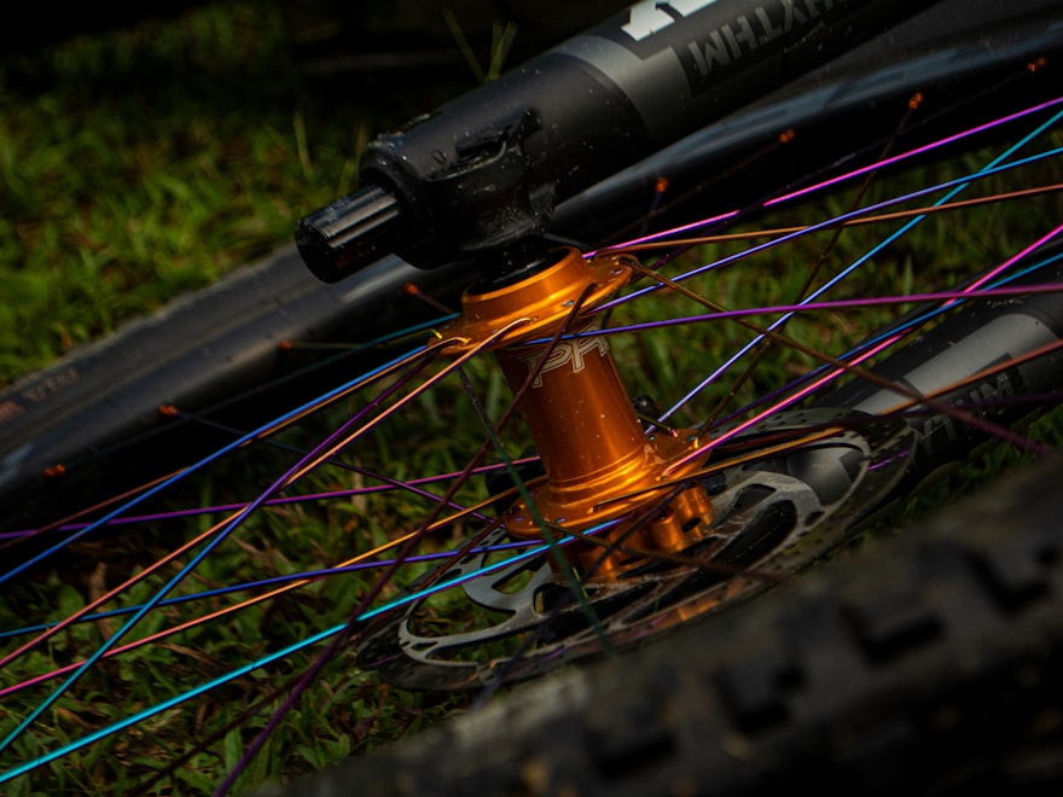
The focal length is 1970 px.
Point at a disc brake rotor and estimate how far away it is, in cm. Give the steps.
Pixel: (652, 585)
Opposite edges: (362, 667), (913, 444)
Size in the image = sqrt((913 - 362)**2 + (667 - 444)**2) = 594 px
Real size ~ 17.5 cm
Distance from the camera = focal length * real size / size in the image = 1970 * 17.5 / 594 = 58.0 cm
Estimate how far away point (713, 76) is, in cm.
63.5
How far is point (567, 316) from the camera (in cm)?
56.2
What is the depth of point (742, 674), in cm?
40.9
